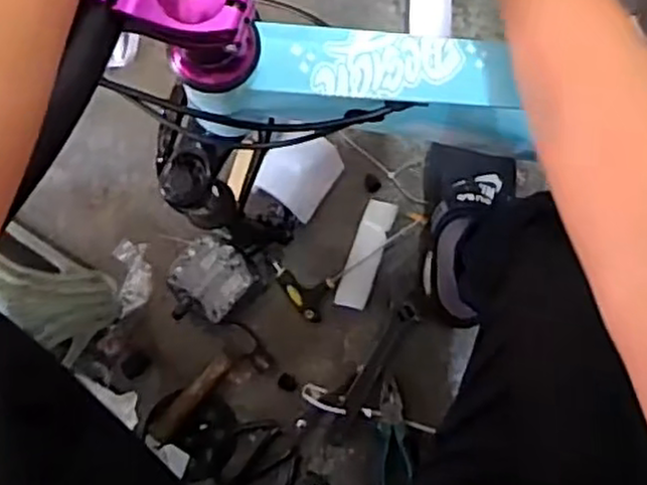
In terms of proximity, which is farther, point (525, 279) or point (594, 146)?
point (525, 279)

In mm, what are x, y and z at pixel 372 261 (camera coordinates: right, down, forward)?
(66, 23, 981)

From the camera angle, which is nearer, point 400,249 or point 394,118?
point 394,118

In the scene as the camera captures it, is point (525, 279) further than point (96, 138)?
No

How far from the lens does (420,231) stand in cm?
100.3

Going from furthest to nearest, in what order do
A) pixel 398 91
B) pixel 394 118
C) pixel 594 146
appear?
1. pixel 394 118
2. pixel 398 91
3. pixel 594 146

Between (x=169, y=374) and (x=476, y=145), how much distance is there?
2.014 feet

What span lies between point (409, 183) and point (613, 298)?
2.158 feet

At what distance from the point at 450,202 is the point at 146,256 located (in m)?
0.415

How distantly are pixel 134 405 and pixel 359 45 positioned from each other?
71.1 centimetres

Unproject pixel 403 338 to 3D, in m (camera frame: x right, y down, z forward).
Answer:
(0.109, 0.128, 1.004)

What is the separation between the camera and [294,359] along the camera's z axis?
0.999 meters

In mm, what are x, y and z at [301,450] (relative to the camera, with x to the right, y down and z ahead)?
(-29, 272, 997)

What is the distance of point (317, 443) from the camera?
39.21 inches

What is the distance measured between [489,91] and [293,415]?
2.153 feet

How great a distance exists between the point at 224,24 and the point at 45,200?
0.761m

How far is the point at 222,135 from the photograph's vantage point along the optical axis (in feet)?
1.735

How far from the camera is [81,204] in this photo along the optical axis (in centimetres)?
101.4

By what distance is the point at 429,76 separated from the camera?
434mm

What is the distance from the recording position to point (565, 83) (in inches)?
14.40

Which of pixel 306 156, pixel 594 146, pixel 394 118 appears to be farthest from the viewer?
pixel 306 156

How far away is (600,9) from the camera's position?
362mm

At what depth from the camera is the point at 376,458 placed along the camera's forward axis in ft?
3.222
